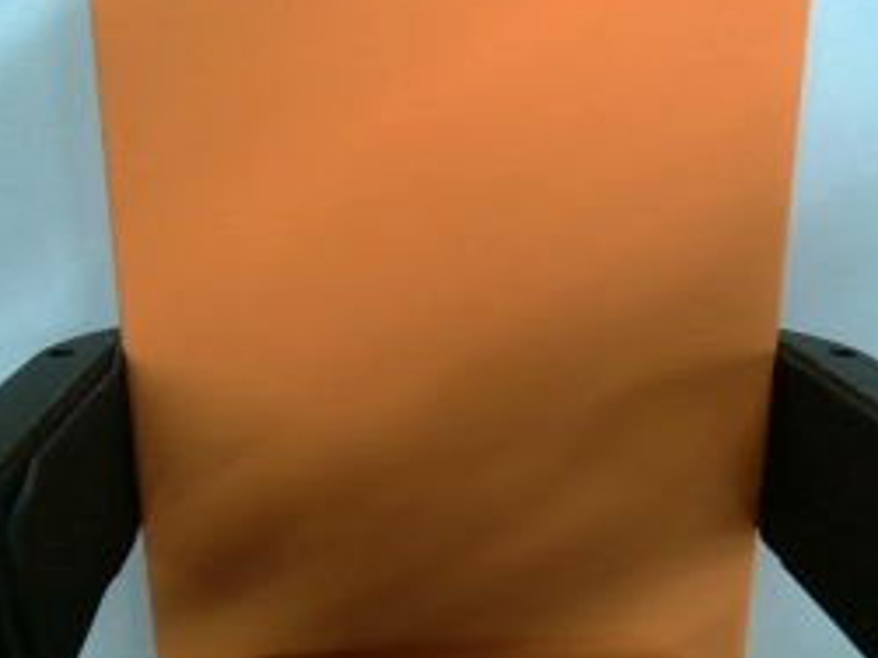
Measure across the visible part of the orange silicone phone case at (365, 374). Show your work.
Actual span ≈ 6.8 cm
Endpoints: (131, 374), (767, 374)
Span in the image = 767 − 131 = 636 px
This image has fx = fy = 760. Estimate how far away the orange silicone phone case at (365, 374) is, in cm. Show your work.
Depth = focal length × actual span / span in the image = 760 × 6.8 / 636 = 8.1 cm
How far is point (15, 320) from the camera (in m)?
0.095
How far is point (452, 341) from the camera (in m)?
0.079
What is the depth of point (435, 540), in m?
0.085
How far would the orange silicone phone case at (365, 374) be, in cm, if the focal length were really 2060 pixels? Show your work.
Depth = focal length × actual span / span in the image = 2060 × 6.8 / 636 = 22.0 cm
